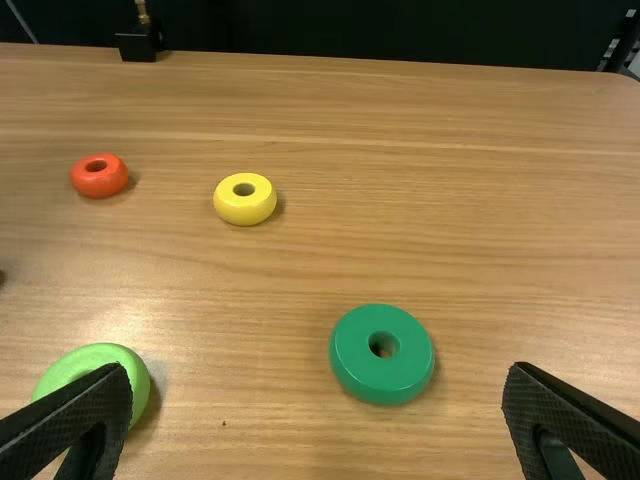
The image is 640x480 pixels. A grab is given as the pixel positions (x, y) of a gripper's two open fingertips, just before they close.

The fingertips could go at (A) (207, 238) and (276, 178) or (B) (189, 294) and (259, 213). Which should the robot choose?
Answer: A

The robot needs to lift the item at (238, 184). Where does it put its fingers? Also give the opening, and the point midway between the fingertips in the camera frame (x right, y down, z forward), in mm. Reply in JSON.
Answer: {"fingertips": [[202, 209], [289, 201]], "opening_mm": 69, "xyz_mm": [-53, -29, 310]}

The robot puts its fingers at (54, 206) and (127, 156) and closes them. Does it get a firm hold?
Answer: Yes

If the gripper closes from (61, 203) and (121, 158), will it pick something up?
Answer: Yes

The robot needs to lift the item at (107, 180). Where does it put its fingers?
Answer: [[61, 194], [141, 170]]

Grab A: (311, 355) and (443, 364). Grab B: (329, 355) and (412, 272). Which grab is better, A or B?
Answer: A

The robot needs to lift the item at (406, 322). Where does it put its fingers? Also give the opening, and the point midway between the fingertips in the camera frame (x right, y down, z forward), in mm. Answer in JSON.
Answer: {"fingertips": [[313, 335], [448, 386]], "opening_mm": 79, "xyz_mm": [37, 67, 220]}

